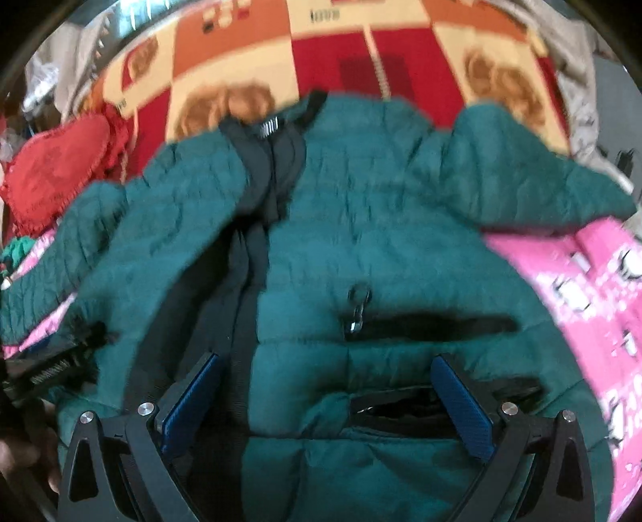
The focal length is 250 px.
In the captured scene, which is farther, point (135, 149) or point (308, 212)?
point (135, 149)

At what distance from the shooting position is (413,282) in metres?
0.145

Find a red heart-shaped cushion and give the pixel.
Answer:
(56, 173)

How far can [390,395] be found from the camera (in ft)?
0.322

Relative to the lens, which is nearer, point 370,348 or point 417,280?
point 370,348

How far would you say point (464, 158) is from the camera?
0.213 meters

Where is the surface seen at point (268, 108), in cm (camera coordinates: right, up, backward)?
(-8.9, 28.4, -32.0)

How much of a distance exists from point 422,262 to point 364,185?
5.12 inches

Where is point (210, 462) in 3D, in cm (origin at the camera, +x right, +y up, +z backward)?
(-4.8, -7.5, -7.7)

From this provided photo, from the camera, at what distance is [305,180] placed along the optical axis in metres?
0.253

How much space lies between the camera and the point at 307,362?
11.2cm

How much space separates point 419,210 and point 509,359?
0.174 metres

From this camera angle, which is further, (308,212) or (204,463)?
(308,212)

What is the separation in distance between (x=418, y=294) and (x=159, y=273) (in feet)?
0.645

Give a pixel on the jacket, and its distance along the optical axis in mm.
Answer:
(381, 225), 212 mm

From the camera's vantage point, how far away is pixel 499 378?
3.79 inches

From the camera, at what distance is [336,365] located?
11.1cm

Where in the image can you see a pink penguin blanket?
(582,301)

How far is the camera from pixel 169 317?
13.0cm

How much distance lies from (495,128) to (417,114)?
12.0cm
